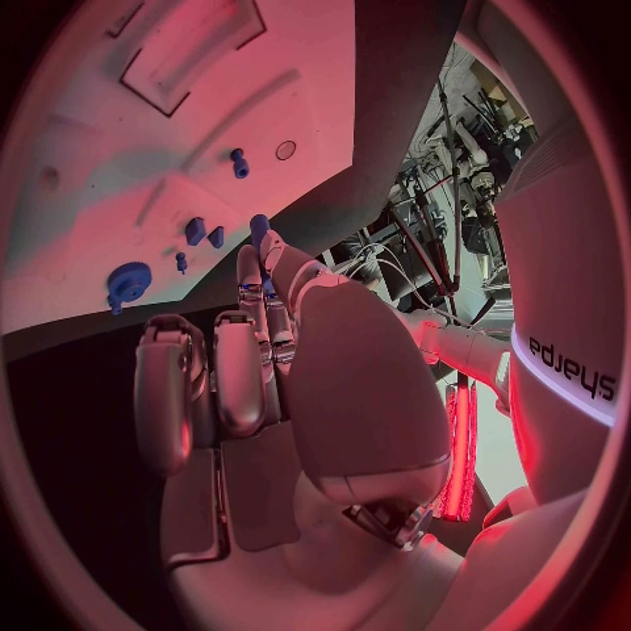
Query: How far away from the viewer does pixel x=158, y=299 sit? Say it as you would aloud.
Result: twenty-five centimetres
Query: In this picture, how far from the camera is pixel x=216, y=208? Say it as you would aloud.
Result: seventeen centimetres
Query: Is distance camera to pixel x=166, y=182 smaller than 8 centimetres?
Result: nope
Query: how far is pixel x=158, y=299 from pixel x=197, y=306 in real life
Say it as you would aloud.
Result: nineteen centimetres
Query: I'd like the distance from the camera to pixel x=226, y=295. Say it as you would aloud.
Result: fifty centimetres
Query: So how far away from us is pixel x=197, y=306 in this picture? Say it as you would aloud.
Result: forty-four centimetres
